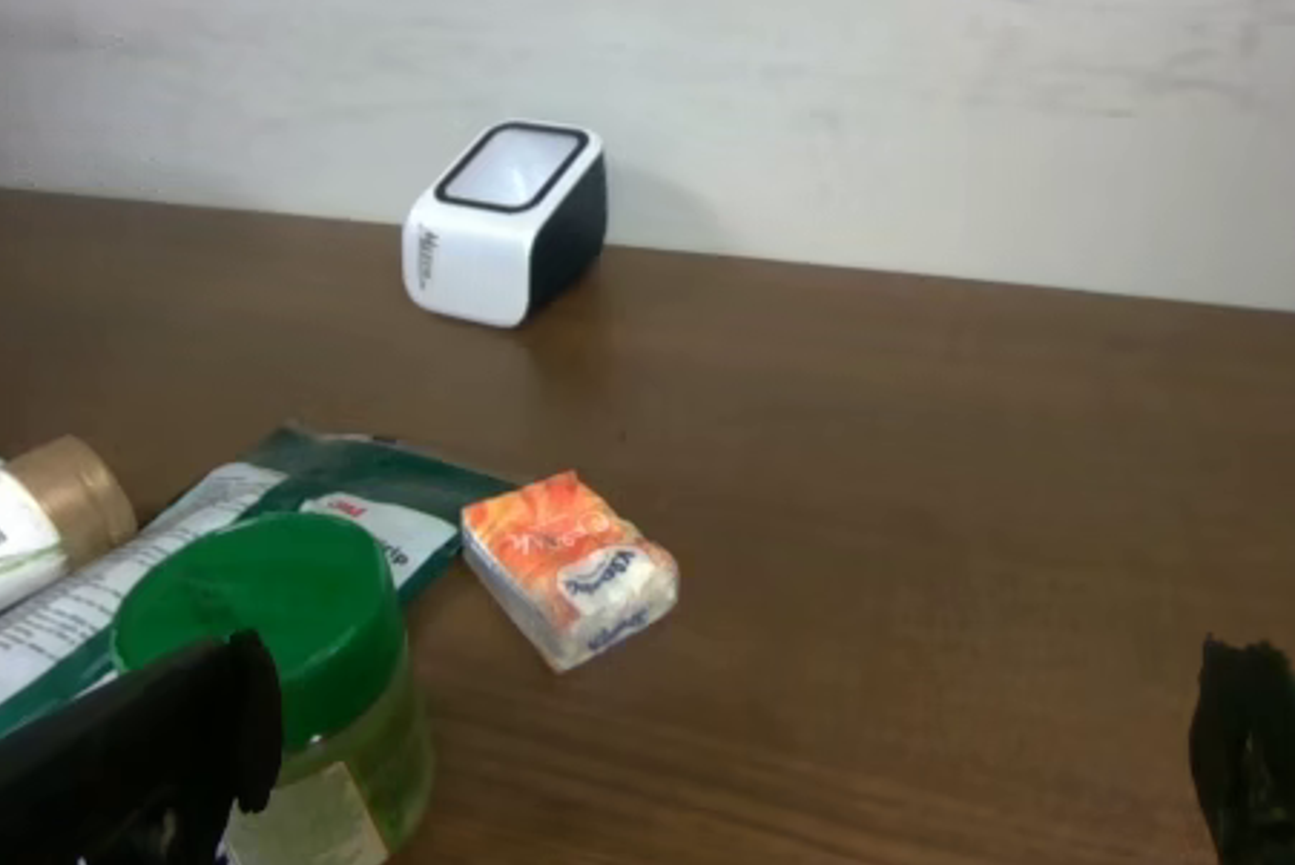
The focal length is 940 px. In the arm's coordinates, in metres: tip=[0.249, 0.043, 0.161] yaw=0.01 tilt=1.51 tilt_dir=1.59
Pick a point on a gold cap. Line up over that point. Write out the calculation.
Gold cap: at (64, 472)
Where the gripper would land: below the picture
Error right in the picture ~ -0.247 m
Error up in the picture ~ 0.214 m
Picture right, in the arm's axes = (cos(yaw), sin(yaw)) = (cos(0.01), sin(0.01)) = (1.000, 0.010)
Picture up, in the arm's axes = (-sin(yaw), cos(yaw)) = (-0.010, 1.000)
Move = error right * picture right + error up * picture up = -0.247 * (1.000, 0.010) + 0.214 * (-0.010, 1.000) = (-0.249, 0.212) m
Goal = tip + move = (0.249, 0.043) + (-0.249, 0.212) = (0.000, 0.255) m
Length of the move = sqrt((-0.249)**2 + 0.212**2) = 0.327 m
Already lined up (within 0.02 m)? 0.327 >= 0.02, so no
